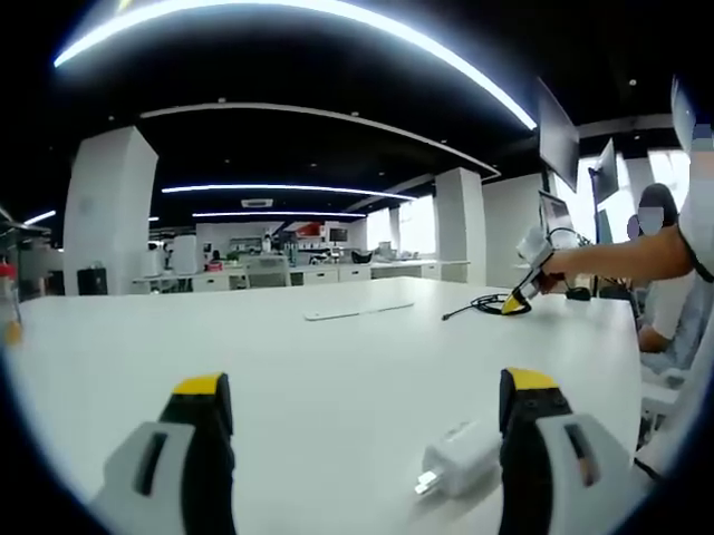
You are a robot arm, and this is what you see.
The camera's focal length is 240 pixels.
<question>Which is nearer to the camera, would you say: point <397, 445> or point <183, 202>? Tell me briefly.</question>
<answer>Pretty sure it's point <397, 445>.</answer>
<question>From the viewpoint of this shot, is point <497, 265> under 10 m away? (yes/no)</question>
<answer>yes</answer>
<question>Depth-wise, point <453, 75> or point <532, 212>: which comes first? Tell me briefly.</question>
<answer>Pretty sure it's point <453, 75>.</answer>
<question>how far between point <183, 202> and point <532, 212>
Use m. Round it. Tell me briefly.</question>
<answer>That's roughly 8.4 m.</answer>
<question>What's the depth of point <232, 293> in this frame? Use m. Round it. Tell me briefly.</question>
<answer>Roughly 0.9 m from the viewpoint.</answer>
